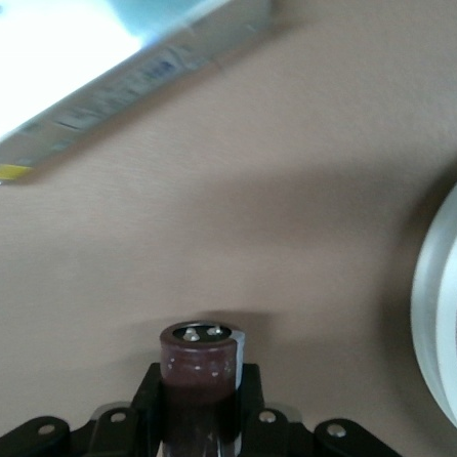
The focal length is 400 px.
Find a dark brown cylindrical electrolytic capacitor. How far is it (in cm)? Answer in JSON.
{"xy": [200, 350], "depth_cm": 12.9}
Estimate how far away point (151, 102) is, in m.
0.159
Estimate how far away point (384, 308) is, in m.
0.163
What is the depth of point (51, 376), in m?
0.181
